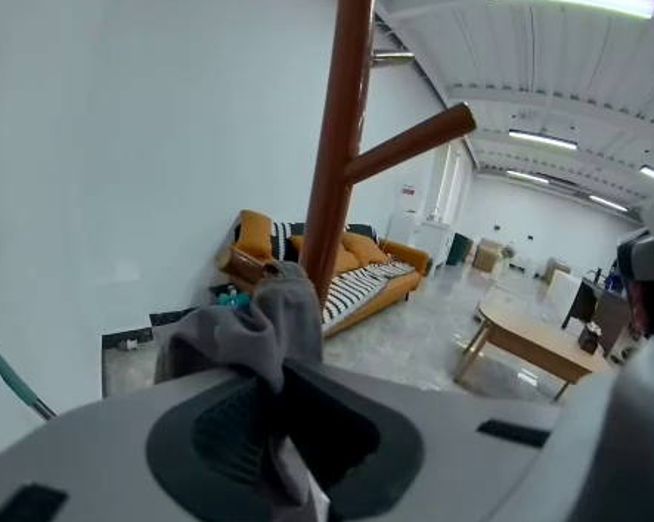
Given the spot at (434,223) and the spot at (180,72), return the one closer to the camera.
=> the spot at (180,72)
Give me the range from the camera to the spot at (74,347). Use m.
=> about 0.56 m
Measure how far the spot at (425,345) and the spot at (434,223) are from each other. Use m.
=> about 2.13 m
How far off is the spot at (378,344) from whoever took this picture, in m?
=> about 1.48 m
Is the spot at (174,98) or the spot at (425,345) the nearer one?
=> the spot at (174,98)
Guess how far the spot at (456,195) is from the lens. Use m.
=> about 5.19 m
